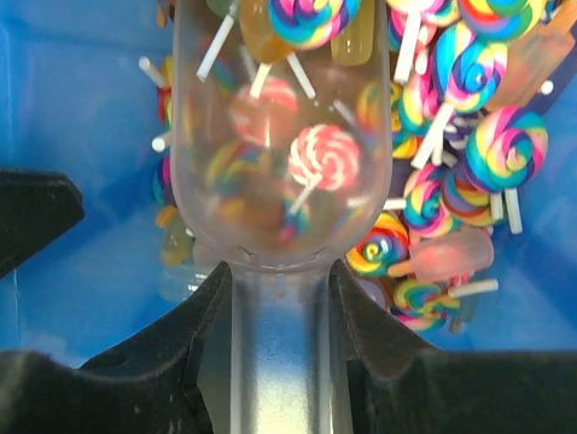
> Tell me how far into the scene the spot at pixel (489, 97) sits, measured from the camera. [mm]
Approx. 127 millimetres
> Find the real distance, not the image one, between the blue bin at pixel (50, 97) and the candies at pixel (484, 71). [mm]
Approx. 106 millimetres
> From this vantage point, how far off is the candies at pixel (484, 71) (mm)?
Approx. 120 millimetres
